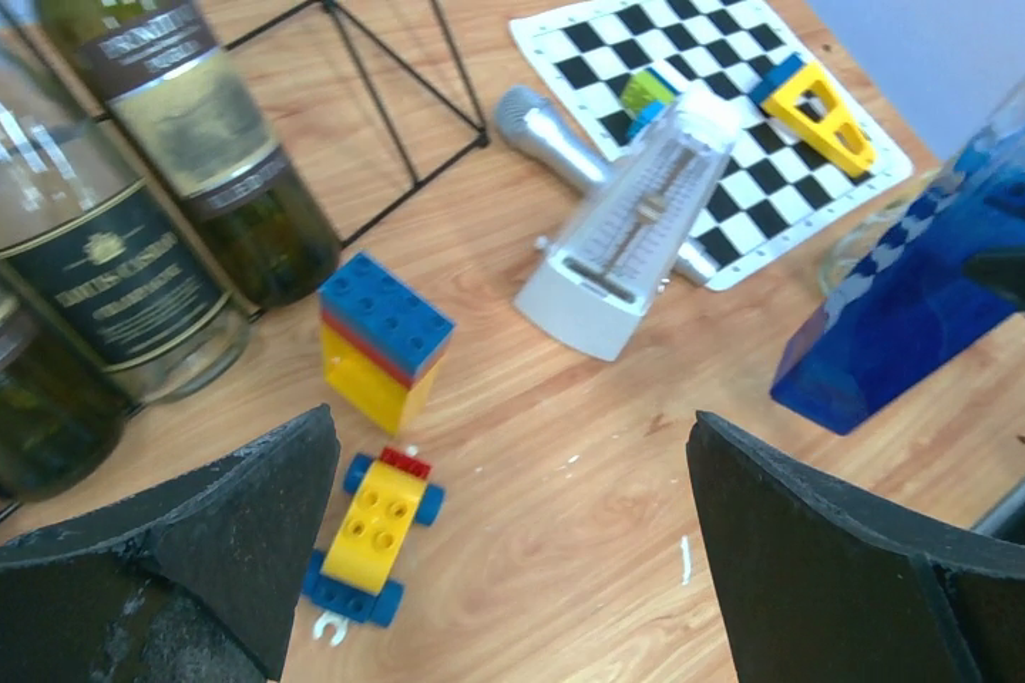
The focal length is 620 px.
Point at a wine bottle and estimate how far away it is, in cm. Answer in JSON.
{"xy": [143, 50], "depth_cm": 30.0}
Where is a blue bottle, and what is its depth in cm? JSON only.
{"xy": [1018, 192], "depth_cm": 25.7}
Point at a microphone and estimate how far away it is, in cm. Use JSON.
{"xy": [533, 127], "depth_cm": 51.2}
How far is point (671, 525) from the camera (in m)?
0.443
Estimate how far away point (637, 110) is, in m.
0.589
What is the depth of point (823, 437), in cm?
50.7
